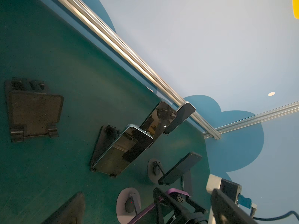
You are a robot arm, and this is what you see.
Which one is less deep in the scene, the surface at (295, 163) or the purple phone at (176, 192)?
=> purple phone at (176, 192)
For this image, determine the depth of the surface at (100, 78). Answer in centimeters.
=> 42.2
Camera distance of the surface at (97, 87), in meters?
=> 0.398
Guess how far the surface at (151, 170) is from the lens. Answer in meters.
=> 0.427
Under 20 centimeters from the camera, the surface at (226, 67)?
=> No
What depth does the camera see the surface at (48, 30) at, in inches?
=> 14.1
